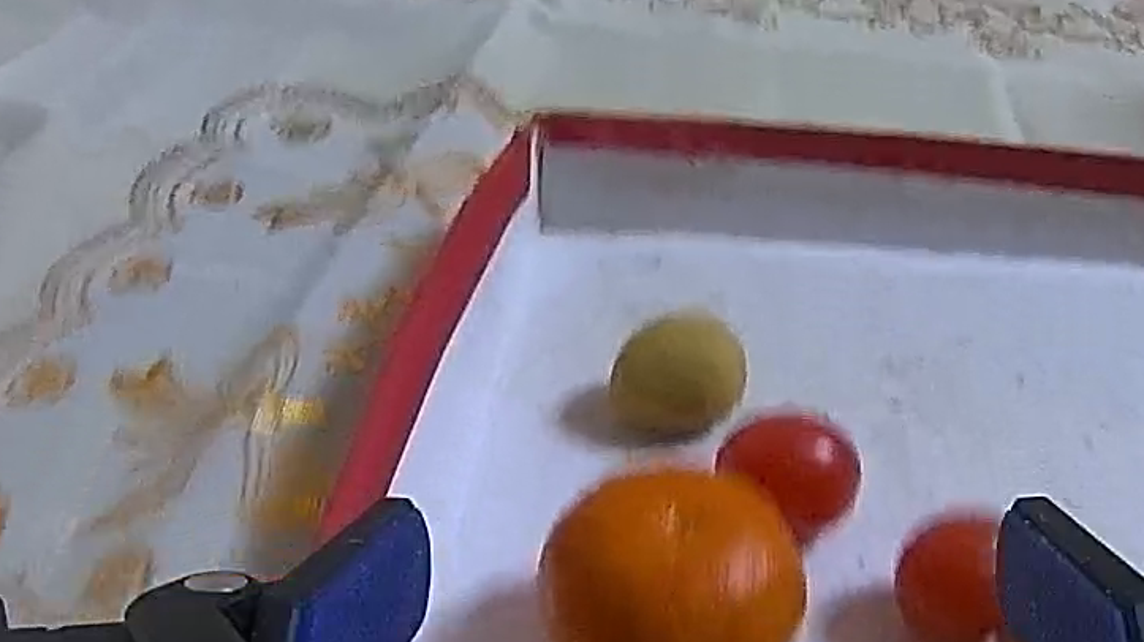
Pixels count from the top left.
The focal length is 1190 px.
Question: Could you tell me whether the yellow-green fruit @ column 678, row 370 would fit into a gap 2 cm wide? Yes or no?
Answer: no

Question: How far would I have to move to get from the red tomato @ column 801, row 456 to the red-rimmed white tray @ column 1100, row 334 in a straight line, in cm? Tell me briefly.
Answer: My estimate is 12 cm.

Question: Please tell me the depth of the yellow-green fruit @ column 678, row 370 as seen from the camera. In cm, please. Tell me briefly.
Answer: About 25 cm from the camera.

